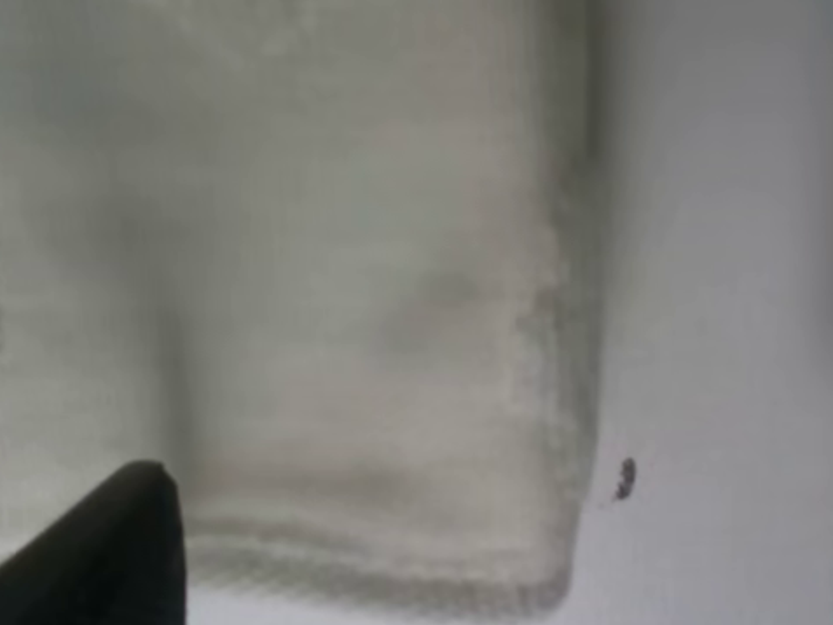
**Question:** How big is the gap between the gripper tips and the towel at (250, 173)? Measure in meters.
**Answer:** 0.048 meters

